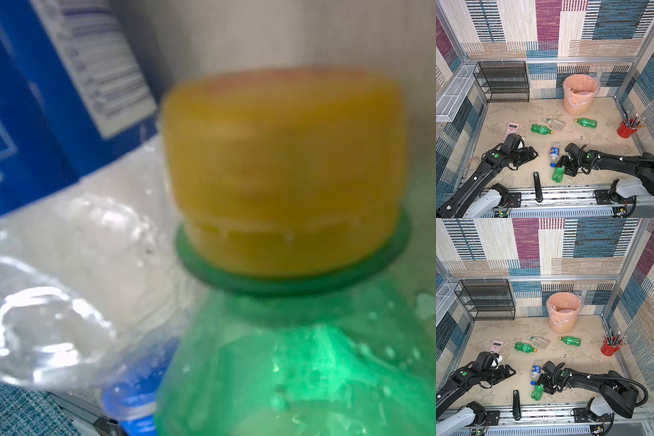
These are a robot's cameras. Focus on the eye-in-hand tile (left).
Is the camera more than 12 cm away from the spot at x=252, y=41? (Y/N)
N

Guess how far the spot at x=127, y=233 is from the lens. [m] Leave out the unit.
0.079

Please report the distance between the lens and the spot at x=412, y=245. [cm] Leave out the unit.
6.7

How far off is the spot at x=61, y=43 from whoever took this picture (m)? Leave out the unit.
0.072

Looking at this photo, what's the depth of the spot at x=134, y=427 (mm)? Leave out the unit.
109

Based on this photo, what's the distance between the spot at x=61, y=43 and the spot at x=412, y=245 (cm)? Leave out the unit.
6.6

